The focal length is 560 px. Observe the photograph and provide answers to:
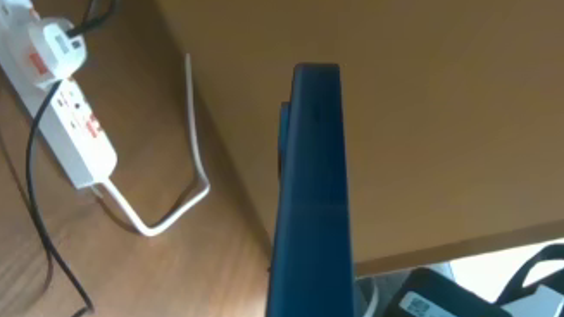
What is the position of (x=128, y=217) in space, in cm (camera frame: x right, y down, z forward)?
(-16.7, 6.6, 62.3)

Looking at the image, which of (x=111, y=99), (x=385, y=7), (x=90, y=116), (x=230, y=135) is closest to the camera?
(x=90, y=116)

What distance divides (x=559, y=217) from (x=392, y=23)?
413 millimetres

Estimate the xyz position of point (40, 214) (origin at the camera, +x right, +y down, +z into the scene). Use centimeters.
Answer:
(-20.8, 4.9, 49.6)

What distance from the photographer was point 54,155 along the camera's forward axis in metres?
0.54

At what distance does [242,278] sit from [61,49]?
47.8cm

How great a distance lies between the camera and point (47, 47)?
0.49m

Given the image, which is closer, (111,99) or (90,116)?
(90,116)

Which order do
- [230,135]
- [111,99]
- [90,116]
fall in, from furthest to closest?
[230,135] → [111,99] → [90,116]

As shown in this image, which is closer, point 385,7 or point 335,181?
point 335,181

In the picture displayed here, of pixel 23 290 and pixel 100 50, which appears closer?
pixel 23 290

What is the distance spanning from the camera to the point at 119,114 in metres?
0.68

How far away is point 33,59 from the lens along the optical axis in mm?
495

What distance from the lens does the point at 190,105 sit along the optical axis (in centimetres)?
87.3

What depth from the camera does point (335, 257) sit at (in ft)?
0.29

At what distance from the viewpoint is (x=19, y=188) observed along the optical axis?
48.3 centimetres

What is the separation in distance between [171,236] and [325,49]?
36.6 centimetres

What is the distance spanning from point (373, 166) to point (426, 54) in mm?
198

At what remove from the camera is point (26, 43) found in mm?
493

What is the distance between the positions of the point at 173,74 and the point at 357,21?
28.3 cm

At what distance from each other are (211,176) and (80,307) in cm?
39.4

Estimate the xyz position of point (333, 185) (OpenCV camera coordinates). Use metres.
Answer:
(0.010, 0.005, 0.106)

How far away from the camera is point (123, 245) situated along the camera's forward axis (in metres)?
0.60
